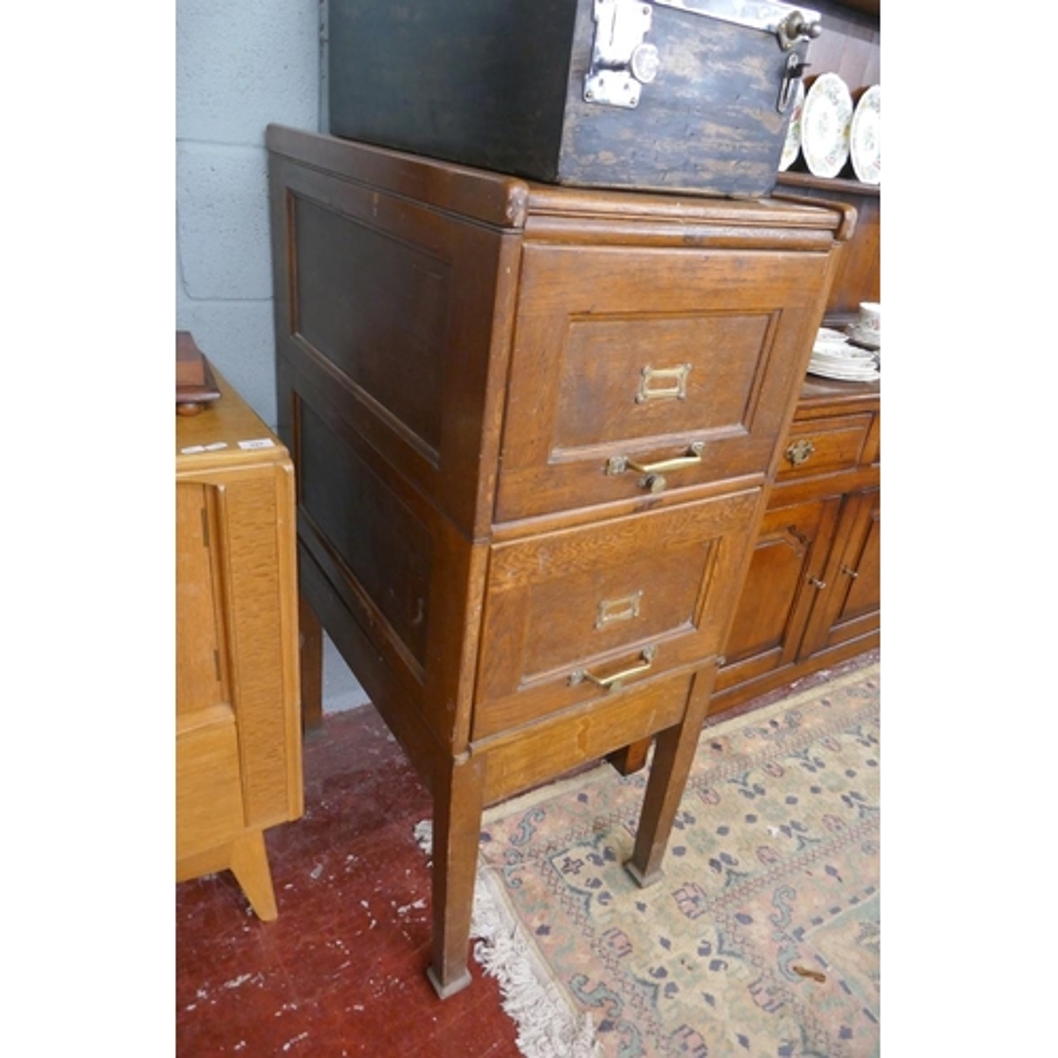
(1) Measure the decorative plate near (826, 125) for me, longest side.
Solution: Approximately 0.20 meters
(2) What is the true length of the light oak bedside cabinet near (235, 646), not its size in pixels?
Solution: Approximately 0.73 meters
(3) Along the viewing direction, how far away is the light oak bedside cabinet near (235, 646)?
Solution: Approximately 1.41 meters
(4) Width of the upper cabinet drawer near (648, 371) please.
Solution: Approximately 0.44 meters
(5) Which one is closer to the lens, the lower cabinet drawer near (608, 606) or the decorative plate near (826, 125), in this image?
Solution: The lower cabinet drawer
(6) What's the straight distance from the upper cabinet drawer near (648, 371) over to the decorative plate near (826, 125)?
Solution: Approximately 1.17 meters
